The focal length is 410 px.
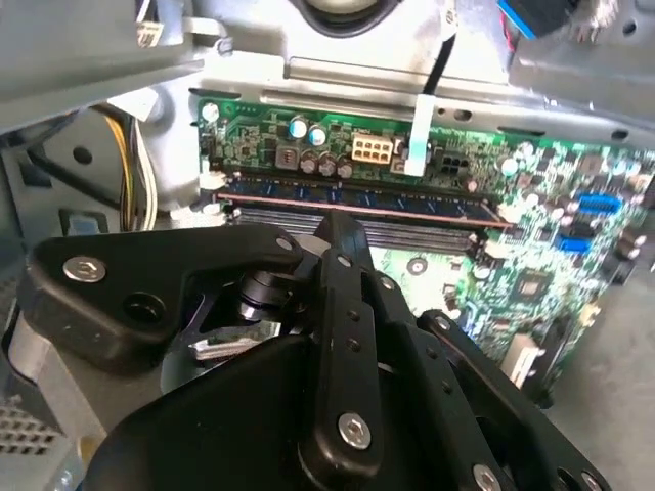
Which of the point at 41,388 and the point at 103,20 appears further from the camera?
the point at 103,20

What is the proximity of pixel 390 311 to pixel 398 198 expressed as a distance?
0.099m

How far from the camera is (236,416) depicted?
0.064 metres

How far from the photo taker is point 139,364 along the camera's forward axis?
0.066 metres

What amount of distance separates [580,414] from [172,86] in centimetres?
31.5

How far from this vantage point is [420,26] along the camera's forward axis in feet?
0.628

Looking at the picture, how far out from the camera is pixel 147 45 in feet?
0.479

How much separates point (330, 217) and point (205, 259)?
0.071m

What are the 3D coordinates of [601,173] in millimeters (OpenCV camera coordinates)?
(144, -38, 211)

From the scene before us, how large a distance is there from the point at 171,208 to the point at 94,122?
57mm

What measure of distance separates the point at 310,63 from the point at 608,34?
122 mm

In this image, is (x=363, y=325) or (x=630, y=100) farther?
(x=630, y=100)

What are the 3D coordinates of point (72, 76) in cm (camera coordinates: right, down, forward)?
(-5.8, -3.9, 9.2)

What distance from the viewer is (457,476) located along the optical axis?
2.47 inches

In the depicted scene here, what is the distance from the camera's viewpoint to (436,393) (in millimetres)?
78

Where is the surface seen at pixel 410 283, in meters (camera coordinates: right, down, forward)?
(0.050, 0.023, 0.242)

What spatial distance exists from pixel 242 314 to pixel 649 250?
23.1 centimetres

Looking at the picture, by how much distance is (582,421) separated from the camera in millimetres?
260

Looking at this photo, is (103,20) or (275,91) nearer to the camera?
(103,20)

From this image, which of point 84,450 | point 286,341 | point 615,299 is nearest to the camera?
point 84,450

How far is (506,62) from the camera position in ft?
0.651

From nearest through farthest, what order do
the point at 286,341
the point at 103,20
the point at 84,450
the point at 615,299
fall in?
the point at 84,450 < the point at 286,341 < the point at 103,20 < the point at 615,299

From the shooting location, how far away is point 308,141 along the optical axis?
0.200 meters
